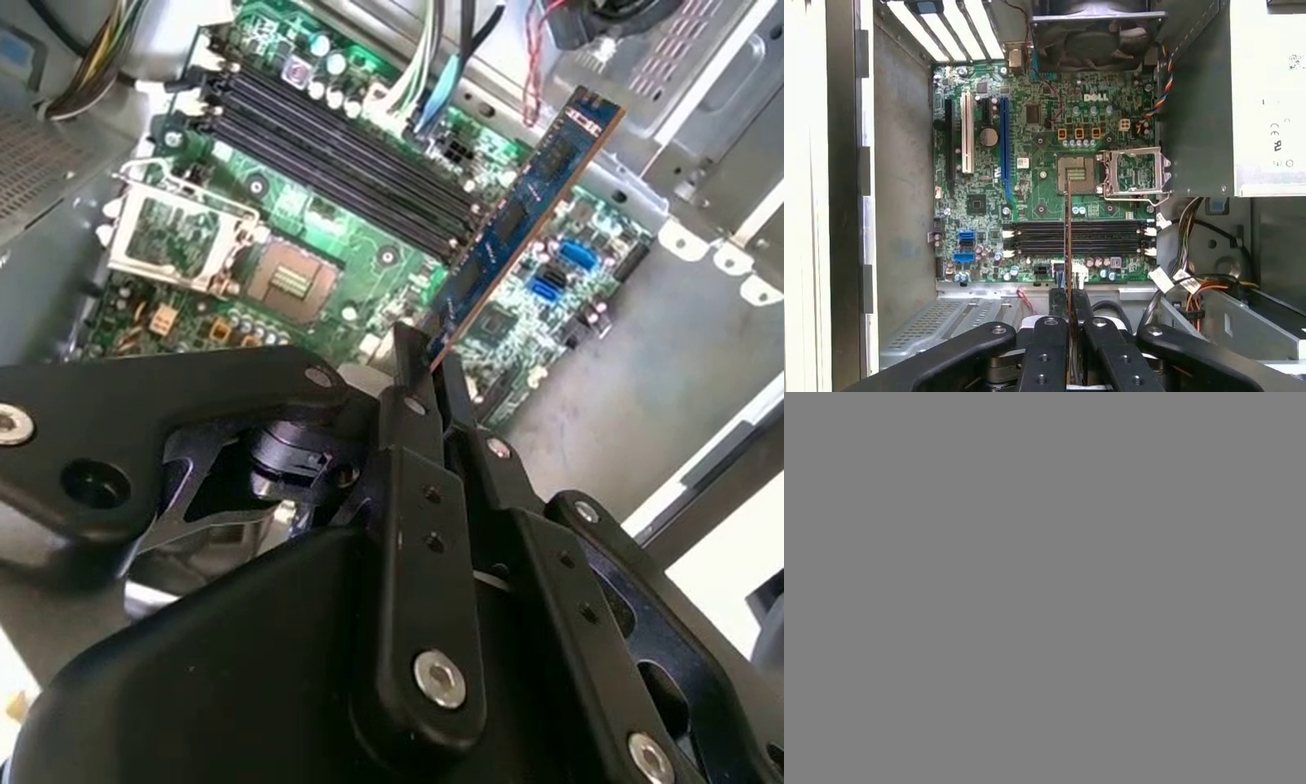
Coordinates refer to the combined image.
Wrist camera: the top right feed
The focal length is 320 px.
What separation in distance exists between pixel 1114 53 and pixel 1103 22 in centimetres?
5.3

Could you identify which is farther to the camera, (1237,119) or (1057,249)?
(1057,249)

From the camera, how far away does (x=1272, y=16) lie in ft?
0.670

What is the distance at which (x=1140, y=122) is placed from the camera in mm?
346

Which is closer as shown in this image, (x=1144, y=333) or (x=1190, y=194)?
(x=1144, y=333)

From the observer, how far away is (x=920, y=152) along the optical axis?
1.094ft

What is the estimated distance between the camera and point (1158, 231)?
345 mm

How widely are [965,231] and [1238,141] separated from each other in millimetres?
266

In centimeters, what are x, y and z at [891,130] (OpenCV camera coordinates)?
(-13.5, -6.0, 28.0)

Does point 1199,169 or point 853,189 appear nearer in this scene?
point 853,189

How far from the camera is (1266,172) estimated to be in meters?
0.206

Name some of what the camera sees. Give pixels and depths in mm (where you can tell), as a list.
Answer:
- ram (1069, 236)
- fan (1098, 33): 236 mm

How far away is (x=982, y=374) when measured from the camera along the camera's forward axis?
103 mm

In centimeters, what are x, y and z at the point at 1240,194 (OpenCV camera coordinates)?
(12.6, -0.4, 20.7)

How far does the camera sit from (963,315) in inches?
12.30

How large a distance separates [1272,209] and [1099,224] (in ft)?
0.566

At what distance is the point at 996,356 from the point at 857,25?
21.9cm

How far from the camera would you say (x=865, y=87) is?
0.682 feet
